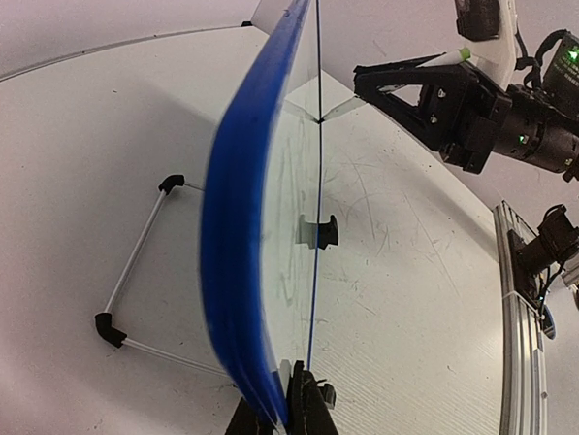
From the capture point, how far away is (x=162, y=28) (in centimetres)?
50.2

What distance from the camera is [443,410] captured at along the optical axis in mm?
267

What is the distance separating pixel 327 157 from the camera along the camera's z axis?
444 millimetres

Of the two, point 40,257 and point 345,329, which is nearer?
point 40,257

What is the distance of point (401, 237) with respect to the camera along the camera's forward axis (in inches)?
16.12

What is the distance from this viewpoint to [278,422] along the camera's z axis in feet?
0.22

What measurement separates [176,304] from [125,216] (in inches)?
3.38

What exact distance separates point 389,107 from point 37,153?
1.000 feet

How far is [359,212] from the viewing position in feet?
1.31

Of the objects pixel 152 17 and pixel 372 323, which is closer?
pixel 372 323

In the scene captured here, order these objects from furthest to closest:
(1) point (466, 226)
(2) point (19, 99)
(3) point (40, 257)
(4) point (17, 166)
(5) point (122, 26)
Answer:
(1) point (466, 226) → (5) point (122, 26) → (2) point (19, 99) → (4) point (17, 166) → (3) point (40, 257)

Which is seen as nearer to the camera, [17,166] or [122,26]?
[17,166]

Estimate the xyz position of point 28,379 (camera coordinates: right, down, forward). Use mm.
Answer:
(-158, 99, 140)

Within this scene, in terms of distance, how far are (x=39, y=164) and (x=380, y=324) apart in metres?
0.35

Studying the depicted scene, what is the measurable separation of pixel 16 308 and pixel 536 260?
0.72 metres

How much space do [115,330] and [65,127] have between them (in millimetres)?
212

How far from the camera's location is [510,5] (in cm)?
15.8

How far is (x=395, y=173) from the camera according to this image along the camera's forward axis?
1.692ft

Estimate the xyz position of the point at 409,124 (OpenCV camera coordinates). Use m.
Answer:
(0.091, -0.070, 0.233)

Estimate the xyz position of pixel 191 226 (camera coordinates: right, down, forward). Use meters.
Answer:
(-0.083, 0.008, 0.273)

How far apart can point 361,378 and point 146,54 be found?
0.49 metres

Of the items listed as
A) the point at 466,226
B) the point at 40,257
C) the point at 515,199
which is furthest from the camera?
the point at 515,199

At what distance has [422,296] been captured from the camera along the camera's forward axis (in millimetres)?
358
